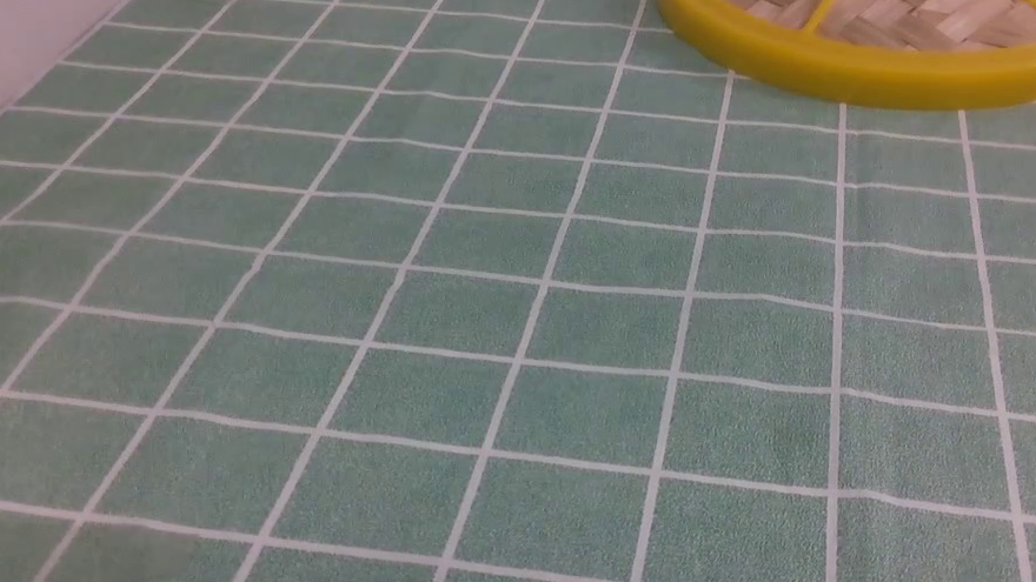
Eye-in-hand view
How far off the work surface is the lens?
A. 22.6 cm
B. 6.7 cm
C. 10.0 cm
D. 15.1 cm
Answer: A
